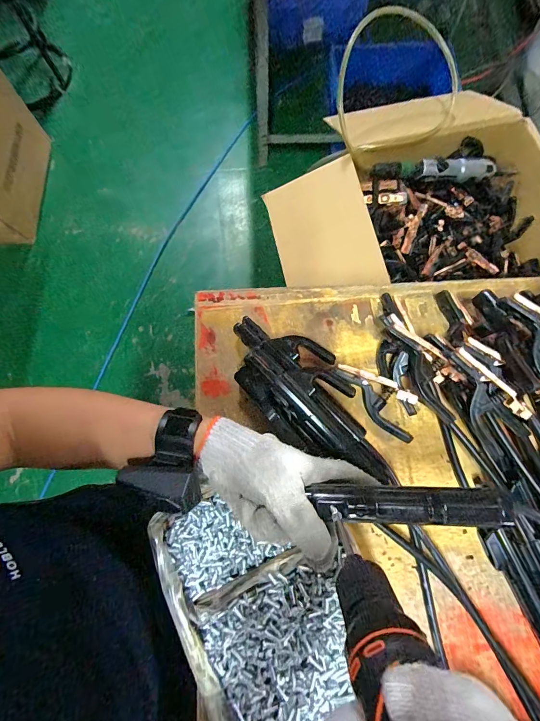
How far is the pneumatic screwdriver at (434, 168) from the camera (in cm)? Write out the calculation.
Edges: (371, 170), (497, 169)
Real size across the line of sight ≈ 23.6 cm
Size in the image = √((497 − 371)² + (170 − 169)²) = 126 px
Focal length ≈ 340 px
Depth = focal length × real size / size in the image = 340 × 23.6 / 126 = 63.7 cm
